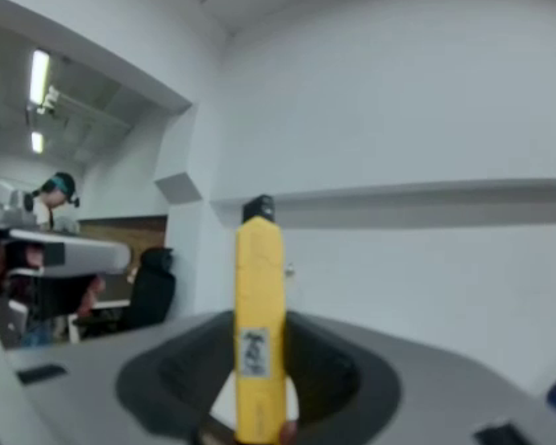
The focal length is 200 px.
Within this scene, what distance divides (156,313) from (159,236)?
94.5 cm

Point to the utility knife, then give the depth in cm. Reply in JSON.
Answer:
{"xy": [257, 321], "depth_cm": 10.6}

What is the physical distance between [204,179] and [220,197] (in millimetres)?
163

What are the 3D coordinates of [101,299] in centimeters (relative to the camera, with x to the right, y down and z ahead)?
(-121.4, 55.6, 103.2)

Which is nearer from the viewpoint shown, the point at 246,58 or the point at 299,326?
the point at 299,326

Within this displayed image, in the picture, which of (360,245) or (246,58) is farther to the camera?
(246,58)

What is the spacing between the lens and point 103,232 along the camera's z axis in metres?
2.557

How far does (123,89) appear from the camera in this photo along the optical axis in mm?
1867

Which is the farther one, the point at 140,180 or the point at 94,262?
the point at 140,180

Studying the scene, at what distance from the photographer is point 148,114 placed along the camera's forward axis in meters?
2.043

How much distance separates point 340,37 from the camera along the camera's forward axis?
856 mm

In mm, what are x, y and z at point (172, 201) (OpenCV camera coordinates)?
(-723, -140, 1252)

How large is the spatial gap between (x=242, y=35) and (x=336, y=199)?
65.35 inches

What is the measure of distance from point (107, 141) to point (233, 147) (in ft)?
12.492

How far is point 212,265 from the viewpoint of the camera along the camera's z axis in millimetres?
1153

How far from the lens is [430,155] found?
2.014 feet

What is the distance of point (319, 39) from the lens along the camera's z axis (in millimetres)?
923

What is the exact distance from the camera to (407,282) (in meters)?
0.734
